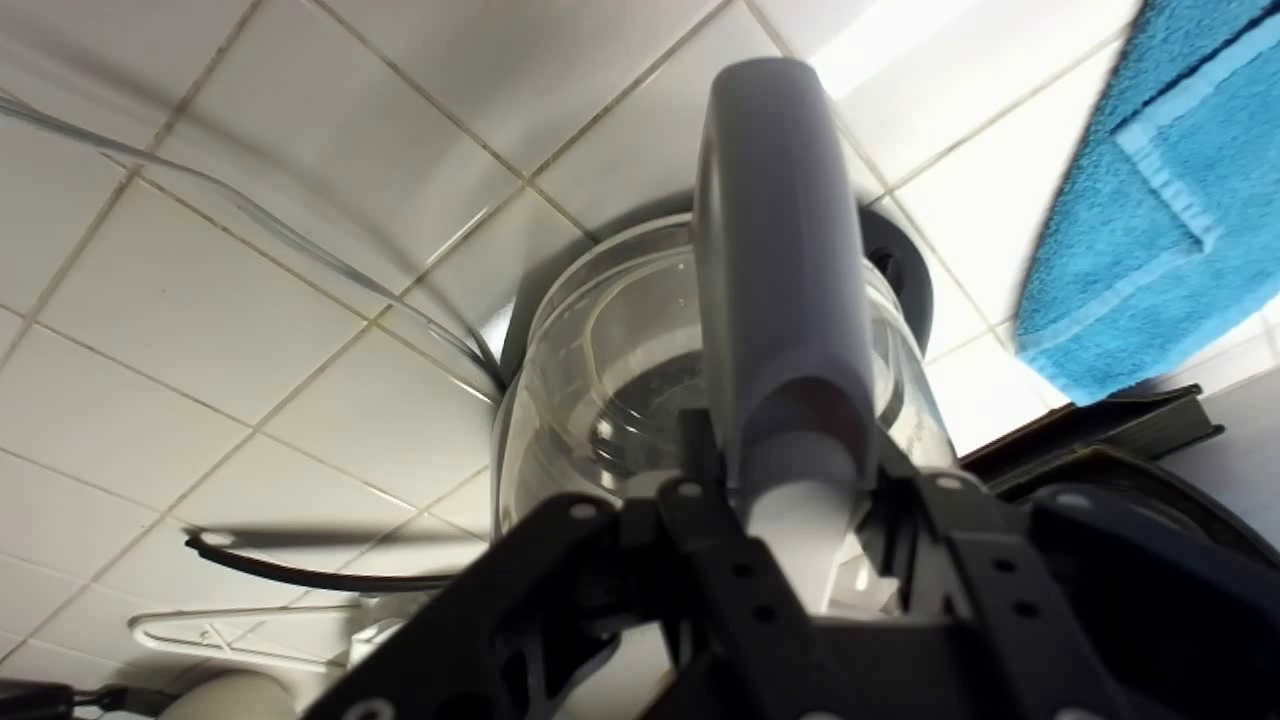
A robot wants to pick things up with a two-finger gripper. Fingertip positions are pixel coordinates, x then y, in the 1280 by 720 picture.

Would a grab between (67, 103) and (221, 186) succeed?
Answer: No

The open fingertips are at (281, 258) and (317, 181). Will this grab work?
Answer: No

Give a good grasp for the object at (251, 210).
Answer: [[248, 247], [284, 170]]

